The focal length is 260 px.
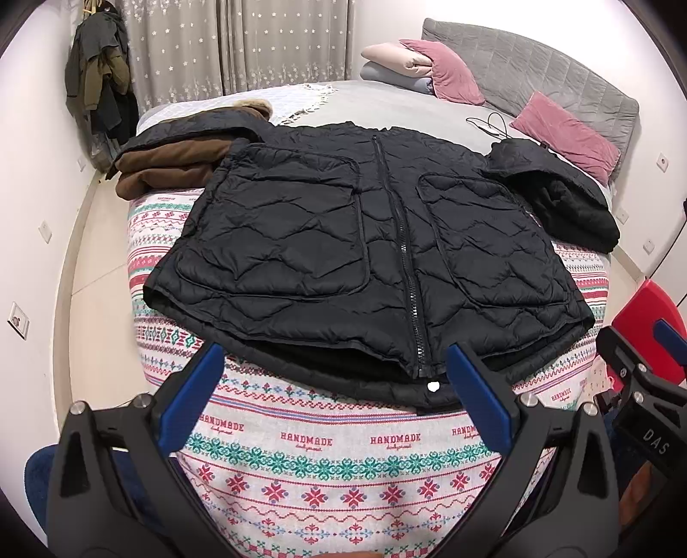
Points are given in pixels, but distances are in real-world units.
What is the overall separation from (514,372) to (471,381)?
0.196 meters

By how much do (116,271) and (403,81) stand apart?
6.289ft

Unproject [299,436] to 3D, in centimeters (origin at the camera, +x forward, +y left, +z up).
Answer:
(17.2, 2.6, -12.6)

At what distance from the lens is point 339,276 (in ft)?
0.848

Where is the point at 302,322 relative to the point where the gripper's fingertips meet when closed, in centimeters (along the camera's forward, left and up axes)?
(7.7, 2.4, -0.7)

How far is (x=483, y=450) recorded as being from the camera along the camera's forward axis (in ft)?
0.520

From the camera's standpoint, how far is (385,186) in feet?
1.360

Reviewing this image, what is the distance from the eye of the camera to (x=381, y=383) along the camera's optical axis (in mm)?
195

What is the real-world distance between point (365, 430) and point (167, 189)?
49.9 centimetres

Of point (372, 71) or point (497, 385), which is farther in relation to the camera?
point (372, 71)

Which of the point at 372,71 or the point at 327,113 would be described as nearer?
the point at 327,113

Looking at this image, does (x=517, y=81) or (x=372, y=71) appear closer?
(x=517, y=81)

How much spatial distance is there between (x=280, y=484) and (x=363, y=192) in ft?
1.241

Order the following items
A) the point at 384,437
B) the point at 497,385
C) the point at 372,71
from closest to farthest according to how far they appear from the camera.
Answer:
the point at 497,385, the point at 384,437, the point at 372,71

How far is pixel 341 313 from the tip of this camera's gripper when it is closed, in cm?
8.6

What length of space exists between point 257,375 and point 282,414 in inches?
1.57

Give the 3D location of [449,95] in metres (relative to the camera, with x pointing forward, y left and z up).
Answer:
(1.293, -0.736, 1.113)

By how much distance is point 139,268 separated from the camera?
0.959ft

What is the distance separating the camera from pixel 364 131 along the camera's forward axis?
62.1cm

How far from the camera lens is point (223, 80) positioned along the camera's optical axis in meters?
1.689

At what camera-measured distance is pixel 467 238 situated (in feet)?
1.051

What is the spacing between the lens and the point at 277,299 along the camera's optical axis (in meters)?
0.233

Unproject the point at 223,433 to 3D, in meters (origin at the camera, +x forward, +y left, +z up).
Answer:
(0.165, 0.086, -0.127)

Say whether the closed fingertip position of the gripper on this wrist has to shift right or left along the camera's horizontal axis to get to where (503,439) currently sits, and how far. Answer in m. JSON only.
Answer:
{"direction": "right", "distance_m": 0.050}

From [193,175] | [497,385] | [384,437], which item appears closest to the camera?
[497,385]

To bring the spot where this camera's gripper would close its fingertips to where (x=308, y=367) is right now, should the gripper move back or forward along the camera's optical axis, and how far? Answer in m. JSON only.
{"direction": "forward", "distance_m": 0.070}

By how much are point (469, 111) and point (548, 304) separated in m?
1.388
